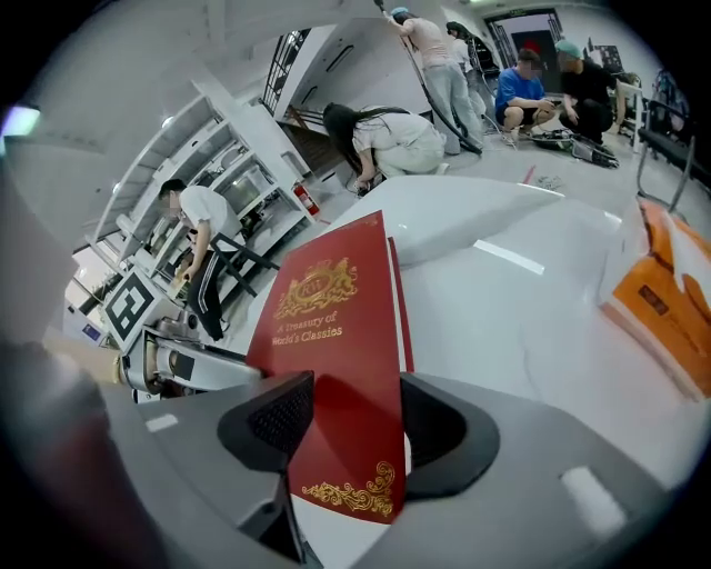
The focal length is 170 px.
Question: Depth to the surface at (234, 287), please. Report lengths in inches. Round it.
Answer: 83 inches

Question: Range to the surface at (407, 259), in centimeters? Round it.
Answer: 20 centimeters

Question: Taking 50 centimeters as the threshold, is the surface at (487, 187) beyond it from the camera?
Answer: no

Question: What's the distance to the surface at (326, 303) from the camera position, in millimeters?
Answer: 130 millimeters

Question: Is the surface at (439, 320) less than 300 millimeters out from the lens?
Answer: yes

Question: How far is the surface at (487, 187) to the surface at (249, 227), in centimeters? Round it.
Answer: 264 centimeters

